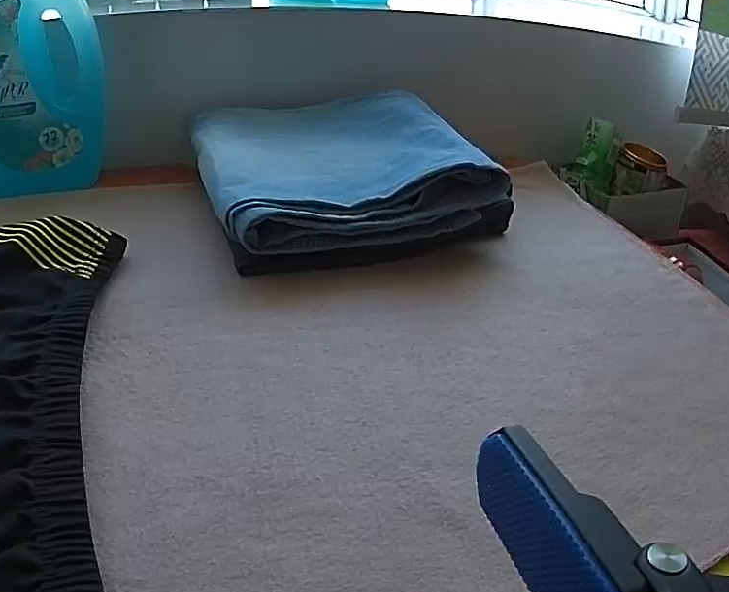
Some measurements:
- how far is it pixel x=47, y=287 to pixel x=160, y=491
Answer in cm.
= 20.4
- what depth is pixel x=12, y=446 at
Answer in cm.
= 25.8
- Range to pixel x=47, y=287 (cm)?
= 39.1
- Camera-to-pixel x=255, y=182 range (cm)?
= 49.0
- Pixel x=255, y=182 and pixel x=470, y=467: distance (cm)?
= 29.5
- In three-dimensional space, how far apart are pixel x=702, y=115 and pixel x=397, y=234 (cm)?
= 69.8
